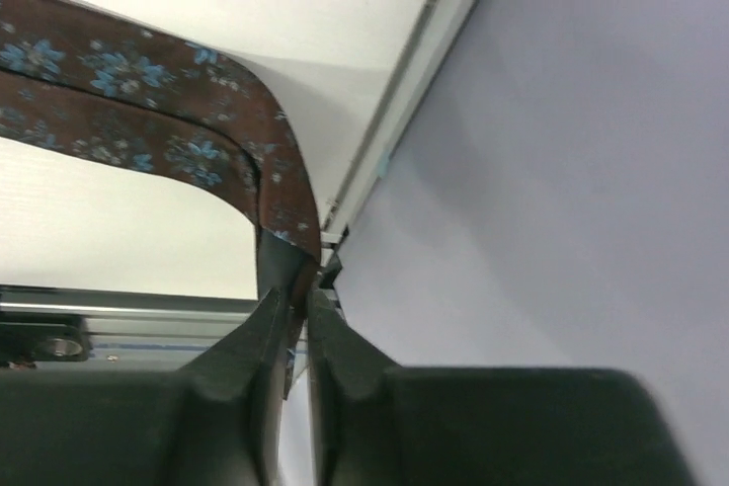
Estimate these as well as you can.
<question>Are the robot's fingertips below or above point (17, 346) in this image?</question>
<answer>Above.</answer>
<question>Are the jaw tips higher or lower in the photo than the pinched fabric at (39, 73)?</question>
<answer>Lower.</answer>
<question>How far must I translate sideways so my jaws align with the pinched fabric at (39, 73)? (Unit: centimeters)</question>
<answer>Left by 9.8 centimeters.</answer>
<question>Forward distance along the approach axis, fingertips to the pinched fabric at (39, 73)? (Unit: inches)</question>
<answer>2.9 inches.</answer>
